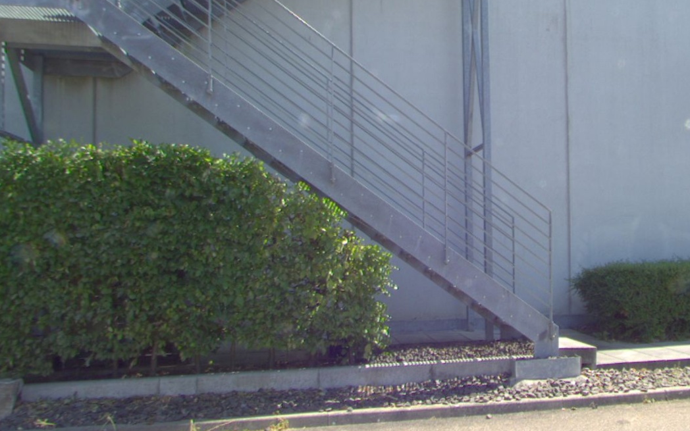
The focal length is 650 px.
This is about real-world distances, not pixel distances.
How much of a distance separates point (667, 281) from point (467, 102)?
3.18 meters

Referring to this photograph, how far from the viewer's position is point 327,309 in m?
5.64

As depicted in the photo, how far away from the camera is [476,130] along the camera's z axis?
818 centimetres

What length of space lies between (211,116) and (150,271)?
5.99 feet

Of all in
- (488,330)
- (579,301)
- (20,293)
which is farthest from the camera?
(579,301)

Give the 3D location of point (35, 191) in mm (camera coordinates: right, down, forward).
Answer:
(-2371, -181, 5506)

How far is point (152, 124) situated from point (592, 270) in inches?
224

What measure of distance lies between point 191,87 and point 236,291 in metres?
1.68

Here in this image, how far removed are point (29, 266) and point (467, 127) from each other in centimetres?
487

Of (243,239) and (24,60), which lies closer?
(243,239)

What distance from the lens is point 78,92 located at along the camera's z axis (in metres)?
7.86

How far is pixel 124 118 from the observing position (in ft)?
25.8

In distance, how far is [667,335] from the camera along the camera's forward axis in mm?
7166

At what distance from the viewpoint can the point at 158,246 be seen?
5513 mm

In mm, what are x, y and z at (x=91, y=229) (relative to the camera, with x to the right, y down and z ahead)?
(-1965, 113, 5504)

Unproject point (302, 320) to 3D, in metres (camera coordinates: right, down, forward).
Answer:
(-0.34, 0.87, 5.69)

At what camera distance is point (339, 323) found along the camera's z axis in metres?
5.64

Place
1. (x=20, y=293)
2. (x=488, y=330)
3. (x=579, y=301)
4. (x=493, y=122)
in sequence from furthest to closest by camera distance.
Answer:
(x=579, y=301)
(x=493, y=122)
(x=488, y=330)
(x=20, y=293)

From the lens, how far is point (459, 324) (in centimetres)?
802

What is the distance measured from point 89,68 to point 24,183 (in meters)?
2.67

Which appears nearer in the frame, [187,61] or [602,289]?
[187,61]

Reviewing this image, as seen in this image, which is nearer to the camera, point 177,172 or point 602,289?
point 177,172

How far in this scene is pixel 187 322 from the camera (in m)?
5.63
